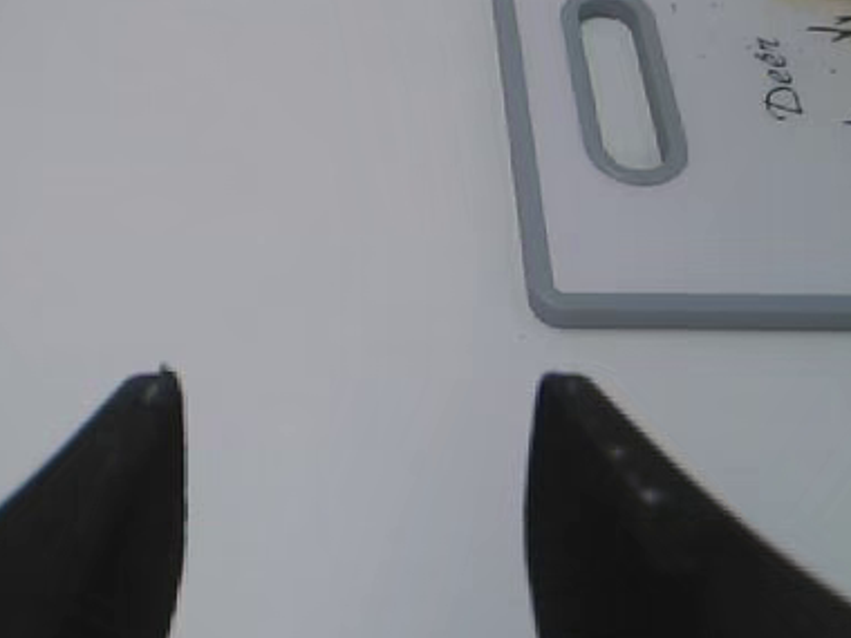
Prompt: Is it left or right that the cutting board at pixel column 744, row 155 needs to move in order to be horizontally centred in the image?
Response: left

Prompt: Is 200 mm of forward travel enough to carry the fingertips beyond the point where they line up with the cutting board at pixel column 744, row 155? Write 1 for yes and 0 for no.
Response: 0

